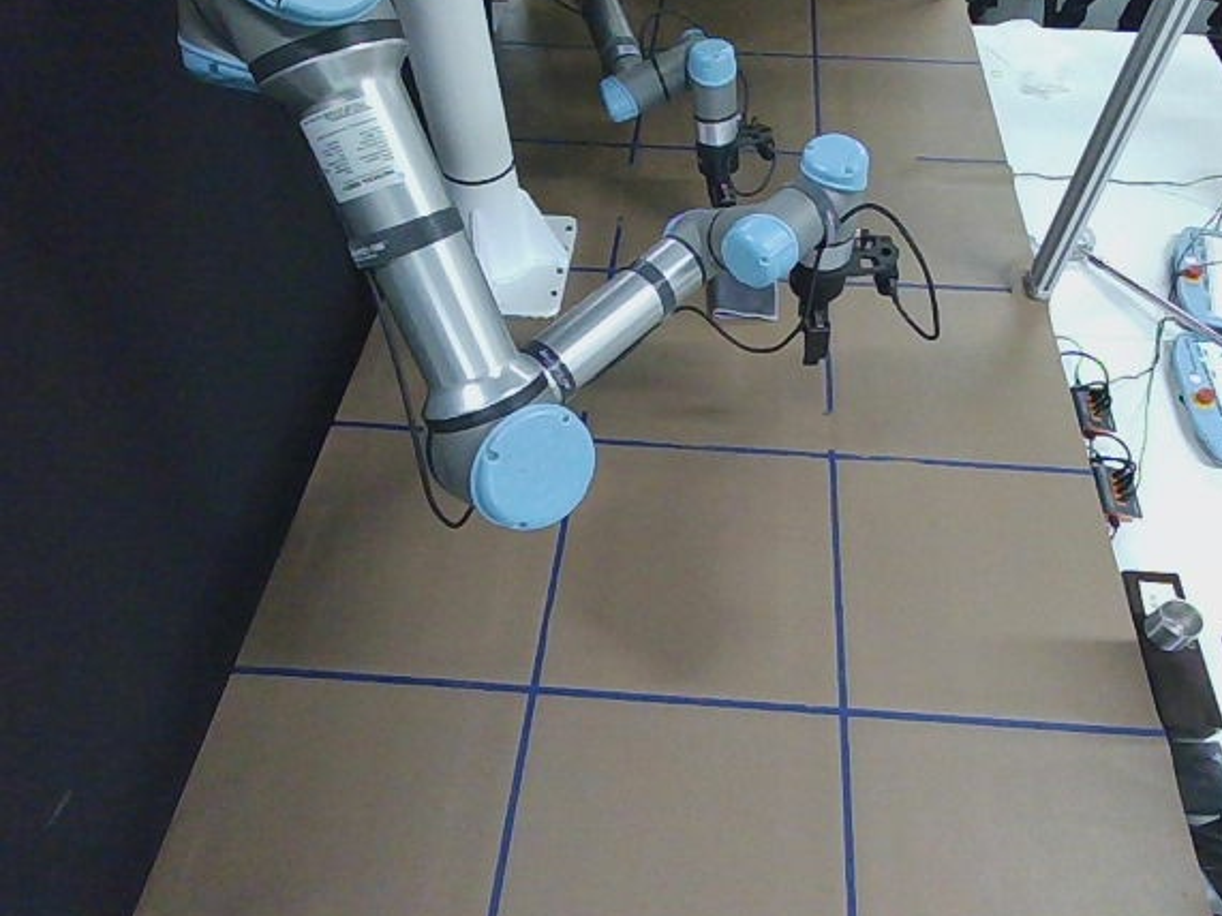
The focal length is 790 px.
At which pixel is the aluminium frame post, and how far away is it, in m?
(1126, 108), 1.129 m
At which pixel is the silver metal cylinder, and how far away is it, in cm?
(1173, 626), 108.8 cm
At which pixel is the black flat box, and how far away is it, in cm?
(1180, 683), 106.5 cm
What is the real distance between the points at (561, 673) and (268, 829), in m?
0.378
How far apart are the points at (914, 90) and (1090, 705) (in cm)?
145.7
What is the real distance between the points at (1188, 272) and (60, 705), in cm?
195.3
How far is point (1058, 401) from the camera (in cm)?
130.2
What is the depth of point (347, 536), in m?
1.151
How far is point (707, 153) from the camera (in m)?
1.384
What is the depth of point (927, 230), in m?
1.563
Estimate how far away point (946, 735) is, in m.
0.989
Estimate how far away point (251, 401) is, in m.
1.198
